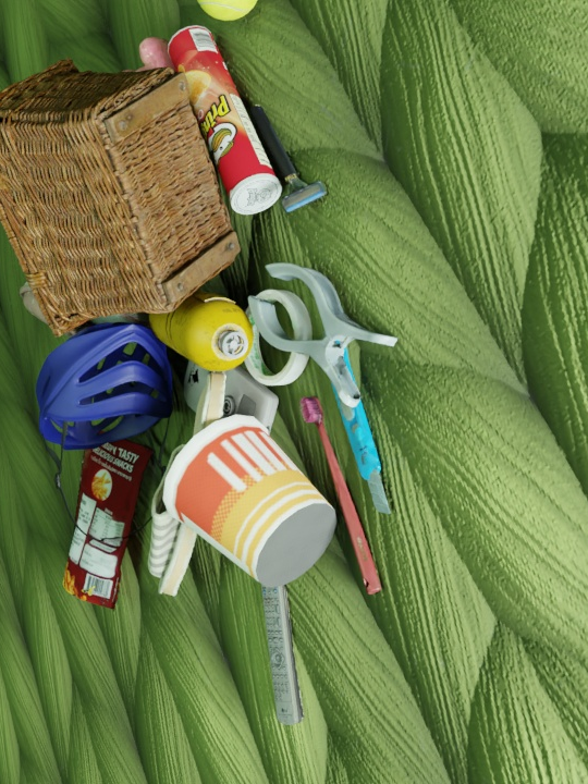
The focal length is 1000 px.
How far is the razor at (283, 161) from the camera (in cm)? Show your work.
Edge pixels: (255, 104), (293, 212)
True size parallel to the image plane ≈ 10.9 cm
Apparent size = √((293 − 255)² + (212 − 104)²) = 114 px
Depth = focal length × true size ÷ apparent size = 1000 × 10.9 ÷ 114 = 95.6 cm
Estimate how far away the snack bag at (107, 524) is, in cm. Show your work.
Edge pixels: (123, 440), (86, 601)
True size parallel to the image plane ≈ 20.7 cm
Apparent size = √((123 − 86)² + (601 − 440)²) = 165 px
Depth = focal length × true size ÷ apparent size = 1000 × 20.7 ÷ 165 = 125.5 cm
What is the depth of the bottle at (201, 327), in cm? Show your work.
Edge pixels: (153, 331), (253, 331)
True size parallel to the image plane ≈ 10.0 cm
Apparent size = 253 − 153 = 100 px
Depth = focal length × true size ÷ apparent size = 1000 × 10.0 ÷ 100 = 100.0 cm
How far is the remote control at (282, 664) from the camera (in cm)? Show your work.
Edge pixels: (272, 587), (290, 725)
True size parallel to the image plane ≈ 13.7 cm
Apparent size = √((290 − 272)² + (725 − 587)²) = 139 px
Depth = focal length × true size ÷ apparent size = 1000 × 13.7 ÷ 139 = 98.6 cm
